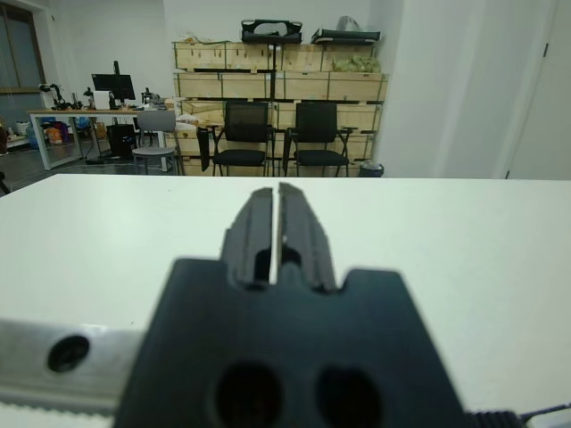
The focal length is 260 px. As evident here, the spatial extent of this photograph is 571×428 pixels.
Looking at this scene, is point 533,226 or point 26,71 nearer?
point 533,226

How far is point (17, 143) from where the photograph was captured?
123.80 inches

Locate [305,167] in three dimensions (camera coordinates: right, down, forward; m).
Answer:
(0.280, -0.377, 2.062)

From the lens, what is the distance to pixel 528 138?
1.63 metres

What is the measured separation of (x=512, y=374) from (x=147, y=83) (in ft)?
13.64

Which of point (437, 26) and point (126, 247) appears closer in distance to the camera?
point (126, 247)

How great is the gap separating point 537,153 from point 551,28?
74.3 centimetres

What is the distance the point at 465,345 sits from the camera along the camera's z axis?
21.0 cm

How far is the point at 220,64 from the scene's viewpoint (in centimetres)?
222.9

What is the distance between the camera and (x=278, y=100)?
2.19 metres

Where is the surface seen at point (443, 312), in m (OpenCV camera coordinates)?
(0.161, 0.090, 0.243)

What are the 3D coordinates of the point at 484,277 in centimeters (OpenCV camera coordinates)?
(24.1, 7.0, 29.2)

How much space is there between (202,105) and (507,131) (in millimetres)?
2261

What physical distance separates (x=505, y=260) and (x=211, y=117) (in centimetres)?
230.8

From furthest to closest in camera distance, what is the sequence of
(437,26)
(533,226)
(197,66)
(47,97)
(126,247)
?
(47,97)
(197,66)
(437,26)
(533,226)
(126,247)

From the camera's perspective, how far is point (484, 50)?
1625 mm

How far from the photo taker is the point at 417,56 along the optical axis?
177.2cm

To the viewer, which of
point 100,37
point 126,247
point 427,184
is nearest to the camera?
point 126,247

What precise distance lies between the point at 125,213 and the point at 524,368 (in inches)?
20.01

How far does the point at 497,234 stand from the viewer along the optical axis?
39.0cm

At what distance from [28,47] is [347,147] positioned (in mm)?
4498

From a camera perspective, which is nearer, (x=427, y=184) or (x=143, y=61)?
(x=427, y=184)

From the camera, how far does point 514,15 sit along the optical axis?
4.937 ft
